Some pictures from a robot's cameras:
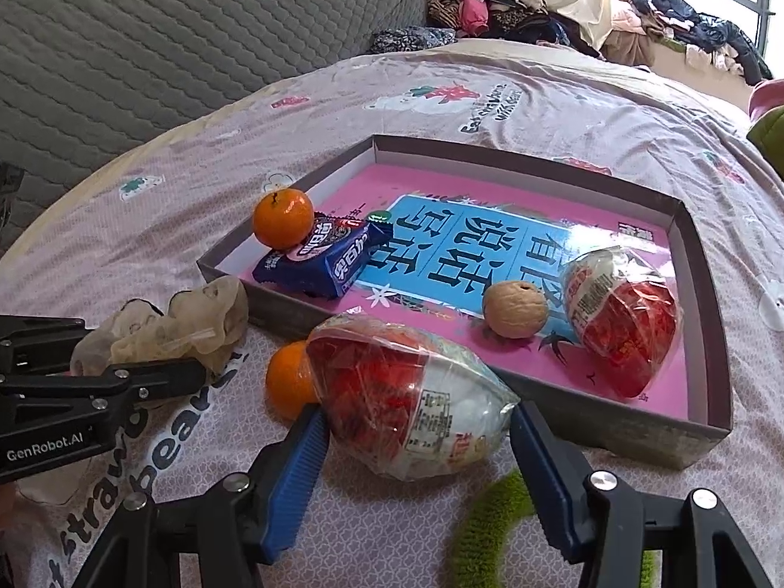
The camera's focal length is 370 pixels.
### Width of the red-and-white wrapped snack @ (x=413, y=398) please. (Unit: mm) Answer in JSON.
{"estimate_mm": 67}

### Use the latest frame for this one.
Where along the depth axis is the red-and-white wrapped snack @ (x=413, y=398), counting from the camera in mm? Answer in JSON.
{"estimate_mm": 104}

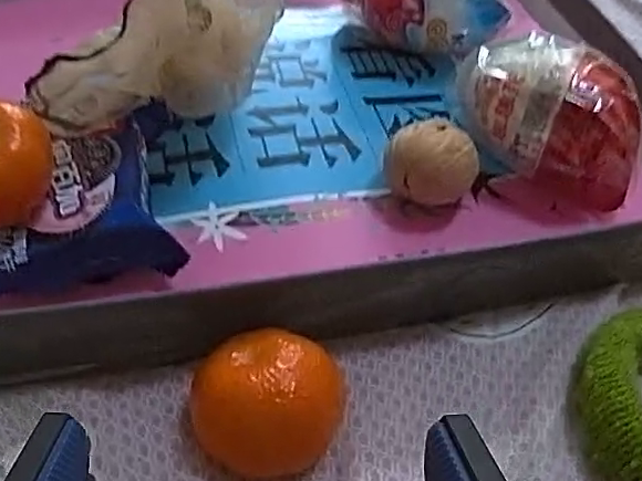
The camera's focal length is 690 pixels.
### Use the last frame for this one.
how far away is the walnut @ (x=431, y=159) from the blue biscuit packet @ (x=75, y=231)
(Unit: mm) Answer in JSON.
{"estimate_mm": 116}

